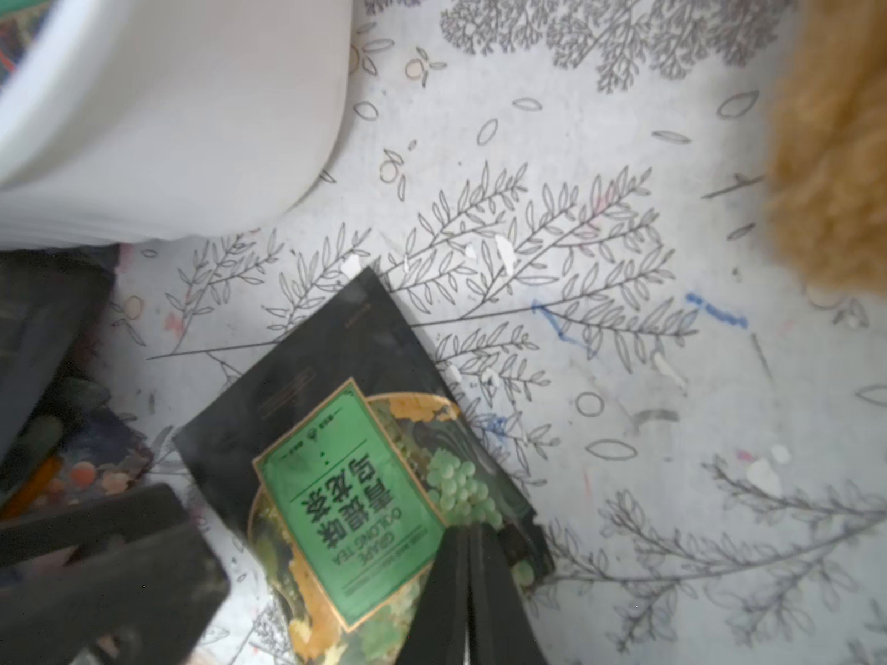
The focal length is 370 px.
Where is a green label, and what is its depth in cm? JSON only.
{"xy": [367, 527], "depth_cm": 10.2}
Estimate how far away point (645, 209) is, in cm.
9.2
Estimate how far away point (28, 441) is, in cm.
12.0
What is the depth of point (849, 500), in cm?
7.9
